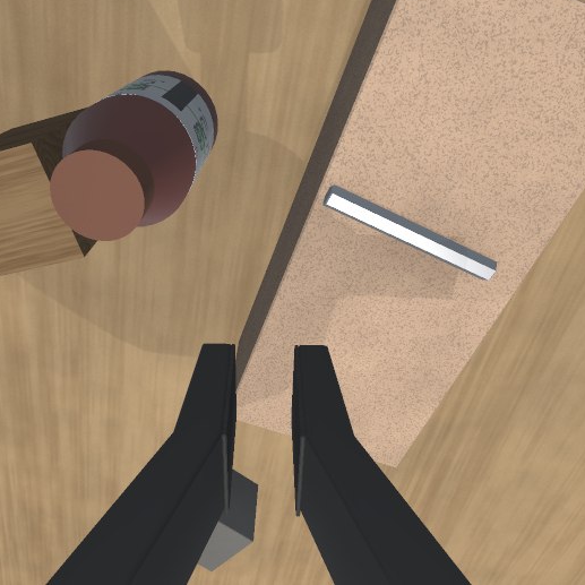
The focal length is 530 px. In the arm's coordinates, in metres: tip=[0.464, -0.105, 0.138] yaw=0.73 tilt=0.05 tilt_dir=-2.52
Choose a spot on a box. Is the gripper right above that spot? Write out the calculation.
Box: at (453, 156)
Going straight down, the gripper lands at: (285, 147)
Gap right in the image ≈ 0.062 m
Gap up in the image ≈ 0.015 m
Image right, in the arm's axes = (cos(yaw), sin(yaw)) = (cos(0.73), sin(0.73)) = (0.745, 0.667)
Image up, in the arm's axes = (-sin(yaw), cos(yaw)) = (-0.667, 0.745)
Move = gap right × image right + gap up × image up = 0.062 × (0.745, 0.667) + 0.015 × (-0.667, 0.745) = (0.036, 0.053) m
Goal = tip + move = (0.464, -0.105) + (0.036, 0.053) = (0.500, -0.052) m
Distance to move = √(0.036² + 0.053²) = 0.064 m
Lined up (within 0.02 m)? 0.064 ≥ 0.02, so no
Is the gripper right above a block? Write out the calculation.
Block: at (9, 199)
Going straight down, the gripper lands at: (285, 147)
Gap right in the image ≈ -0.105 m
Gap up in the image ≈ -0.004 m
Image right, in the arm's axes = (cos(yaw), sin(yaw)) = (cos(0.73), sin(0.73)) = (0.745, 0.667)
Image up, in the arm's axes = (-sin(yaw), cos(yaw)) = (-0.667, 0.745)
Move = gap right × image right + gap up × image up = -0.105 × (0.745, 0.667) + (-0.004) × (-0.667, 0.745) = (-0.076, -0.073) m
Goal = tip + move = (0.464, -0.105) + (-0.076, -0.073) = (0.388, -0.178) m
Distance to move = √((-0.076)² + (-0.073)²) = 0.105 m
Lined up (within 0.02 m)? 0.105 ≥ 0.02, so no
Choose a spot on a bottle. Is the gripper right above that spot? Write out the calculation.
Bottle: at (134, 155)
Going straight down, the gripper lands at: (285, 147)
Gap right in the image ≈ -0.047 m
Gap up in the image ≈ 0.021 m
Image right, in the arm's axes = (cos(yaw), sin(yaw)) = (cos(0.73), sin(0.73)) = (0.745, 0.667)
Image up, in the arm's axes = (-sin(yaw), cos(yaw)) = (-0.667, 0.745)
Move = gap right × image right + gap up × image up = -0.047 × (0.745, 0.667) + 0.021 × (-0.667, 0.745) = (-0.049, -0.016) m
Goal = tip + move = (0.464, -0.105) + (-0.049, -0.016) = (0.415, -0.121) m
Distance to move = √((-0.049)² + (-0.016)²) = 0.052 m
Lined up (within 0.02 m)? 0.052 ≥ 0.02, so no
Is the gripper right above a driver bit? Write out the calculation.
Driver bit: at (409, 232)
Going straight down, the gripper lands at: (285, 147)
Gap right in the image ≈ 0.049 m
Gap up in the image ≈ -0.011 m
Image right, in the arm's axes = (cos(yaw), sin(yaw)) = (cos(0.73), sin(0.73)) = (0.745, 0.667)
Image up, in the arm's axes = (-sin(yaw), cos(yaw)) = (-0.667, 0.745)
Move = gap right × image right + gap up × image up = 0.049 × (0.745, 0.667) + (-0.011) × (-0.667, 0.745) = (0.044, 0.024) m
Goal = tip + move = (0.464, -0.105) + (0.044, 0.024) = (0.508, -0.081) m
Distance to move = √(0.044² + 0.024²) = 0.050 m
Lined up (within 0.02 m)? 0.050 ≥ 0.02, so no
